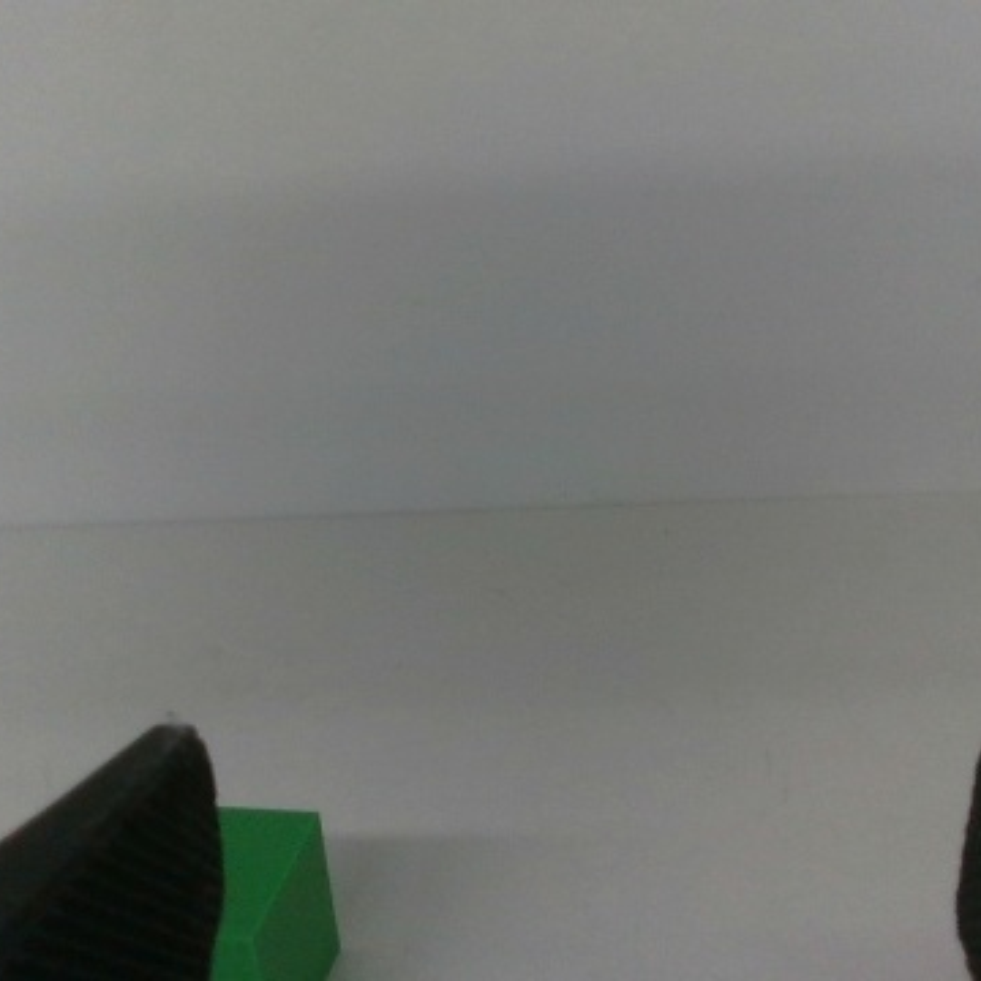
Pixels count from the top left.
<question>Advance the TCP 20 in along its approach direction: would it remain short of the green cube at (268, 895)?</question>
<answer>nope</answer>
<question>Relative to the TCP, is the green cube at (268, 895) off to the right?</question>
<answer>nope</answer>
